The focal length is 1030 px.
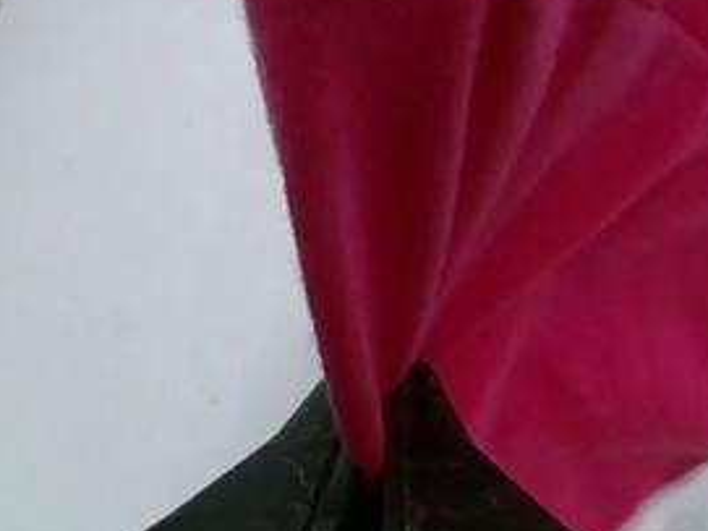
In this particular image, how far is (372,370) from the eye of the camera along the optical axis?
0.371 ft

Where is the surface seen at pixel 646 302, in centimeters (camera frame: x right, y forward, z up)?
(5.7, 19.5, -0.7)

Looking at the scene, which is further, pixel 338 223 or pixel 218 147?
pixel 218 147

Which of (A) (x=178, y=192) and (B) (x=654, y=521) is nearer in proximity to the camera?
(B) (x=654, y=521)

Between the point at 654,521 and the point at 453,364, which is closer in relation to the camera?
the point at 453,364

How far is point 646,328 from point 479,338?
0.060m

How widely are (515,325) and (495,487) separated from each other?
0.071 metres

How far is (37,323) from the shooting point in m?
0.496

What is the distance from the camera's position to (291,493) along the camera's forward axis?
9.4 cm

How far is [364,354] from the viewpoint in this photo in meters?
0.108

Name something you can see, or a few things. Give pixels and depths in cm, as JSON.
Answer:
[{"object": "red cloth", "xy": [623, 19], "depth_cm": 14.1}]

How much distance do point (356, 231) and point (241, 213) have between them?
0.361m

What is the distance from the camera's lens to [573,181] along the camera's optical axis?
0.152 m

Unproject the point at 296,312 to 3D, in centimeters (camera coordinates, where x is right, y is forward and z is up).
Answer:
(-2.4, 43.7, -2.0)

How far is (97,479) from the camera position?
462 millimetres

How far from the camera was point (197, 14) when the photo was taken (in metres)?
0.494

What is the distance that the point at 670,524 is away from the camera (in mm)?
354

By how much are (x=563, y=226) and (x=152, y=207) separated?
0.350m
